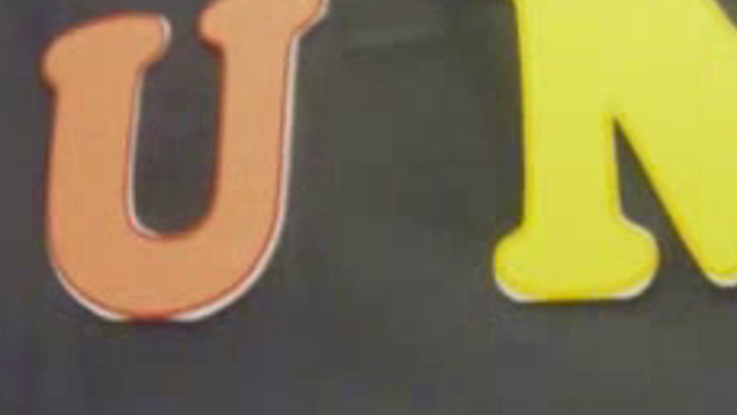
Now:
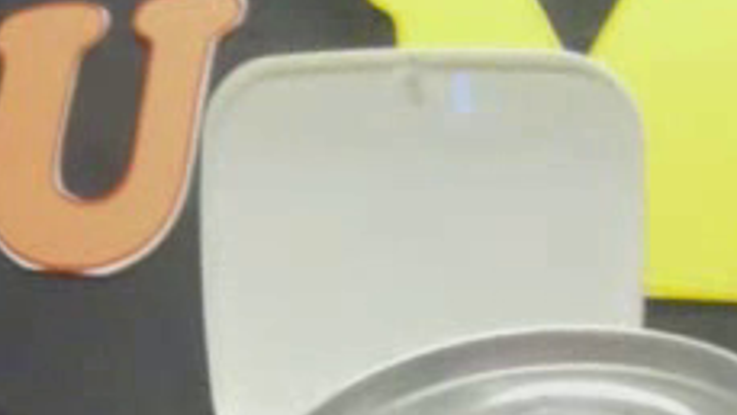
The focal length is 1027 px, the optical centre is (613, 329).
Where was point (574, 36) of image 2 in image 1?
out of view
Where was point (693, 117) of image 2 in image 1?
out of view
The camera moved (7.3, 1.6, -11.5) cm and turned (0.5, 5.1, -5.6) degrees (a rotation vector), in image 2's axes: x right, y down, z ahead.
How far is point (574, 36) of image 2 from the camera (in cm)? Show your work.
Match in image 1: out of view, so can't triangulate
Depth by eye ≈ 74.4 cm
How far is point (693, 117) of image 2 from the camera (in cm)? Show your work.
Match in image 1: out of view, so can't triangulate
Depth by eye ≈ 71.7 cm
